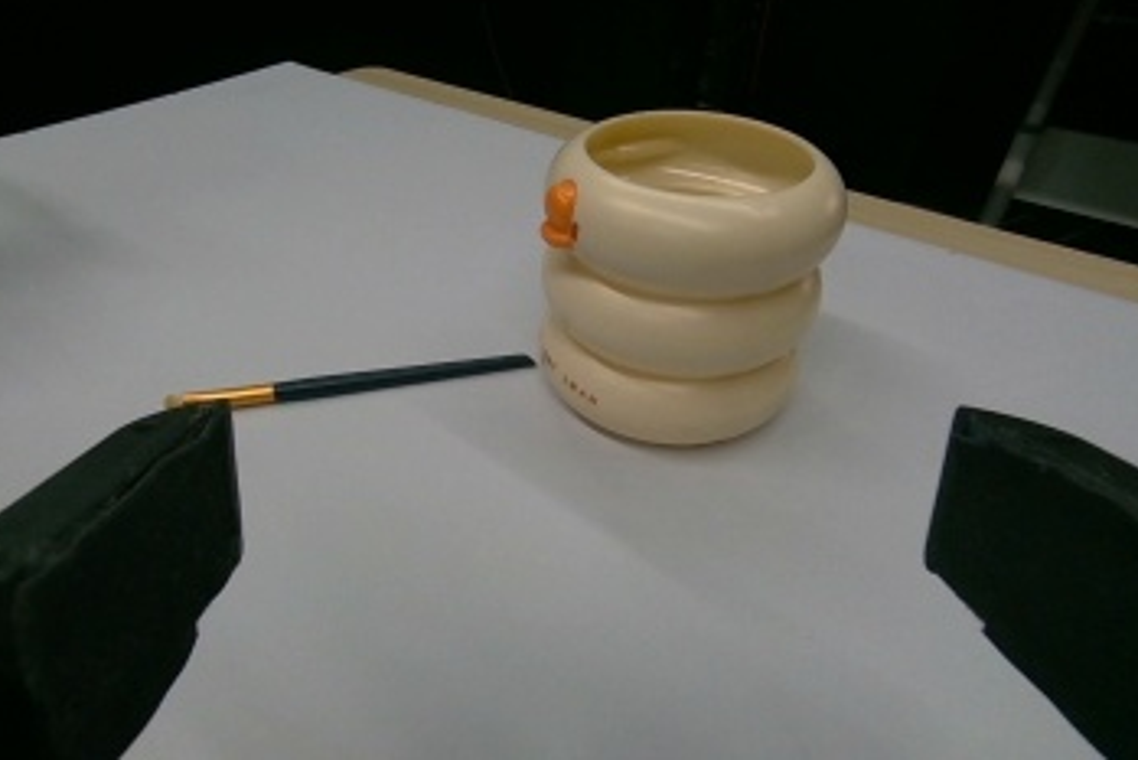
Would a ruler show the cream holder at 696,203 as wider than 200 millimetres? Nope
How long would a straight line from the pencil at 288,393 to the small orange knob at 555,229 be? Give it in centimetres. Roughly 13 centimetres
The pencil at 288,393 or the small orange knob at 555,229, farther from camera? The pencil
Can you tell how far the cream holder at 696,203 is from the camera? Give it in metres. Roughly 0.21 metres
